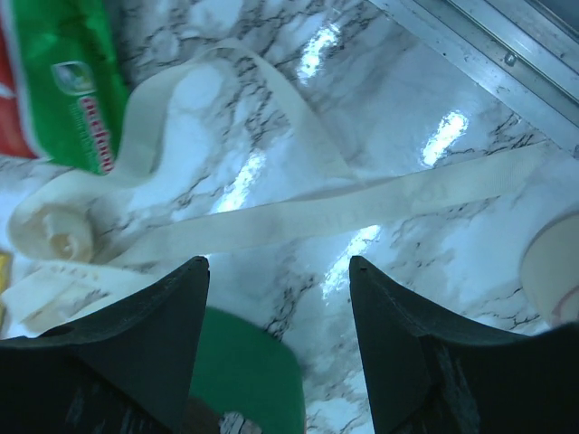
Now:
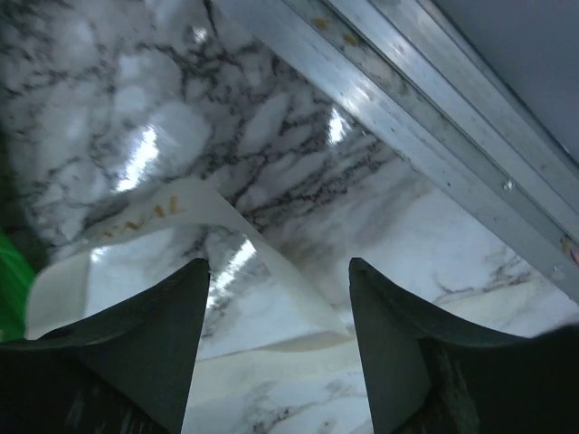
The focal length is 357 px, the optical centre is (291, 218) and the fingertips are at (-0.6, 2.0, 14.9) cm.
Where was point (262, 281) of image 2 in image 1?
[284, 132]
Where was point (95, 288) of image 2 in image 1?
[168, 137]
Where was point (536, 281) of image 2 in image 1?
[542, 144]
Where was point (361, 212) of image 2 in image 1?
[358, 66]
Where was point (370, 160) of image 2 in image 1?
[360, 17]
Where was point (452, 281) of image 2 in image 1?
[451, 141]
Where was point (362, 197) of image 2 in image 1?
[357, 52]
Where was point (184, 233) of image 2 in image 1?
[227, 85]
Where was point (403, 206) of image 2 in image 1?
[393, 59]
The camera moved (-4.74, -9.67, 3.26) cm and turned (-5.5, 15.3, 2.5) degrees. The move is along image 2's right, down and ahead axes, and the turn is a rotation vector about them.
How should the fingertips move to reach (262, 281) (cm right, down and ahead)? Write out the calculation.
Same point in image 1: (284, 132)
Lens distortion: small
Without the rotation = (284, 132) rotated by (5.5, -15.3, -2.5) degrees = (179, 92)
Disparity in y = 92 - 281 = -189 px
Pixels from centre = 92 - 218 = -126 px
Depth = (focal length * move down - pixels from centre * move ahead) / disparity = (357 * (-9.67) - (-126) * 3.26) / (-189) = (-3452.19 - (-410.76)) / (-189) = -3041.43 / (-189) = 16.1 cm
Right of the camera = (x - centre x) * depth / focal length = (262 - 291) * 16.1 / 357 = -1.3 cm
Down from the camera = (y - centre y) * depth / focal length = (281 - 218) * 16.1 / 357 = 2.8 cm
Offset = (right, down, depth) - fingertips = (-1.3, 2.8, 16.1) - (-0.6, 2.0, 14.9) = (-0.7, 0.8, 1.2) cm
Would closing now pinch that exact spot? maybe
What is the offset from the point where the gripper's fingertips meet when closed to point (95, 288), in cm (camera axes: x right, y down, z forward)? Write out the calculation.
Same point in image 1: (168, 137)
Lens distortion: small
Without the rotation = (168, 137) rotated by (5.5, -15.3, -2.5) degrees = (36, 94)
Disparity in y = 94 - 288 = -194 px
Pixels from centre = 94 - 218 = -124 px
Depth = (focal length * move down - pixels from centre * move ahead) / disparity = (357 * (-9.67) - (-124) * 3.26) / (-194) = (-3452.19 - (-404.24)) / (-194) = -3047.95 / (-194) = 15.7 cm
Right of the camera ~ -8.8 cm
Down from the camera ~ 3.1 cm
Offset = (right, down, depth) - fingertips = (-8.8, 3.1, 15.7) - (-0.6, 2.0, 14.9) = (-8.2, 1.1, 0.8) cm
Would closing now pinch that exact spot? no
